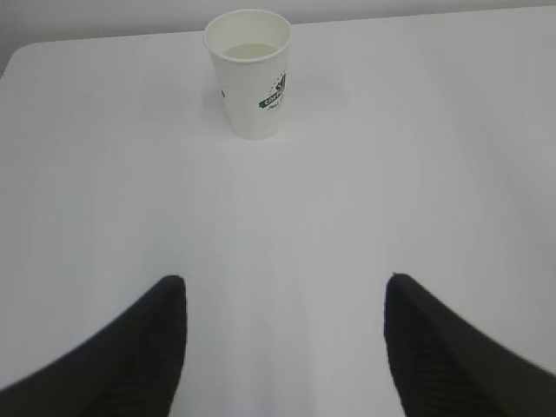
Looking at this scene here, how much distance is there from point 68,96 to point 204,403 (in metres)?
0.406

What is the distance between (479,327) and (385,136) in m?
0.220

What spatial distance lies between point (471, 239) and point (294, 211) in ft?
0.535

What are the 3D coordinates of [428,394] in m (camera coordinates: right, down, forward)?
(0.032, 0.042, 0.091)

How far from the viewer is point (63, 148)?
1.562 ft

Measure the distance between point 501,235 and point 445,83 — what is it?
22.0 cm

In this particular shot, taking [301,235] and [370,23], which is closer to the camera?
[301,235]

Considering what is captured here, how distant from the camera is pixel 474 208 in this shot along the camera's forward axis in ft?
1.350

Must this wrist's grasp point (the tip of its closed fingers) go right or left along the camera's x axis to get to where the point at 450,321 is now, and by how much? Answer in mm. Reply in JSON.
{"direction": "right", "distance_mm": 34}

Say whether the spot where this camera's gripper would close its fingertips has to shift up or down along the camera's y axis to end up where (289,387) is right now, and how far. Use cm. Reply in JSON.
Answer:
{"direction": "down", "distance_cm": 11.1}

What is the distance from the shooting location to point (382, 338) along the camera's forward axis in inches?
13.24

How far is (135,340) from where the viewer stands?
8.4 cm

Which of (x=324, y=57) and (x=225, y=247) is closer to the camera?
(x=225, y=247)

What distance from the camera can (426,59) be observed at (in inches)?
21.99

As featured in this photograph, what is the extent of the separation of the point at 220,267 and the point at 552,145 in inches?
14.64

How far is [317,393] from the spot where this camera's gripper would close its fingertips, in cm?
22.5

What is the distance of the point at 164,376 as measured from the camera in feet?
0.330

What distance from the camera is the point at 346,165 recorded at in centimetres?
45.1

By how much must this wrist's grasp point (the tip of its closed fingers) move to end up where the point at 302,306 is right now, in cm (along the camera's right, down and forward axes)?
(1.8, 6.1, 23.4)

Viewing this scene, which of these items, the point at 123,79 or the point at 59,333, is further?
the point at 123,79

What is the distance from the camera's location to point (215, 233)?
0.402m

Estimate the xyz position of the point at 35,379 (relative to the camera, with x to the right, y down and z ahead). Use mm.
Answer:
(-40, 31, 72)

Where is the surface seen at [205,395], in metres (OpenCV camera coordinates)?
(-0.053, 0.147, 0.315)

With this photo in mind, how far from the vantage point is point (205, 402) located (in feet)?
1.023

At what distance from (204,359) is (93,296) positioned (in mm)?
114
